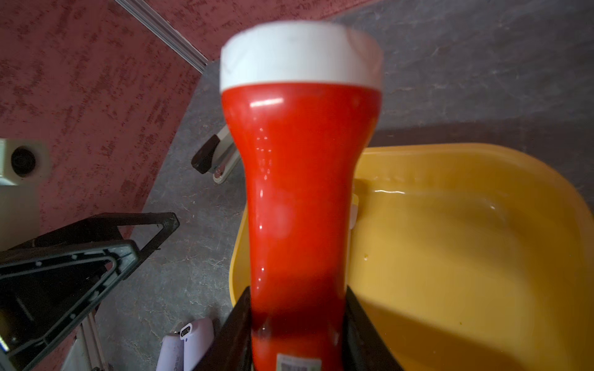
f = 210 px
In terms of distance to the camera, which is greater: the spot at x=264, y=196 or the spot at x=103, y=354? Reply in plain English. It would be the spot at x=103, y=354.
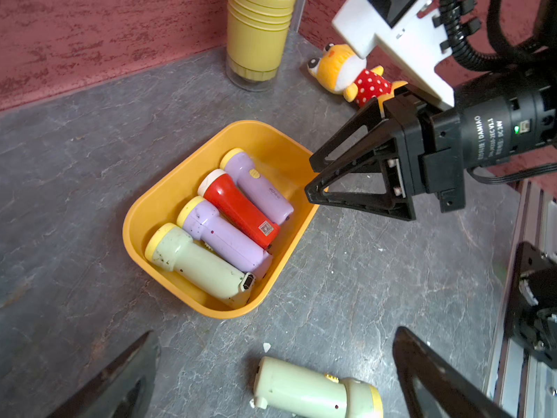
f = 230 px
In terms of distance to the camera, which is greater: the spot at x=401, y=185 or the spot at x=151, y=381? Reply in plain English. It would be the spot at x=401, y=185.
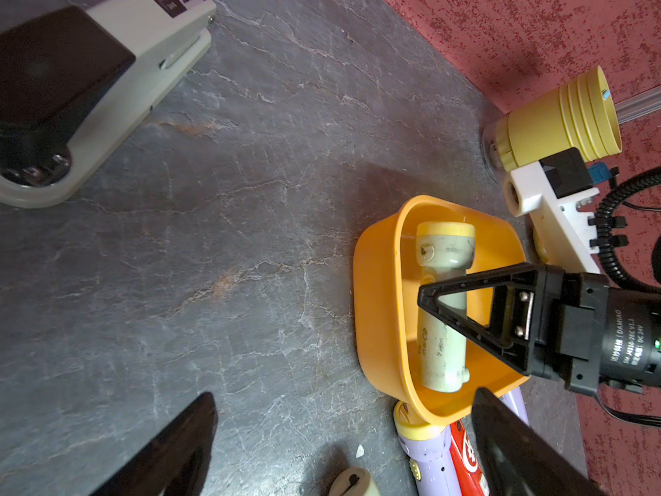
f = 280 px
In terms of distance to the camera, which is greater: the spot at x=590, y=187 or the spot at x=20, y=466? Reply in plain English. It would be the spot at x=590, y=187.
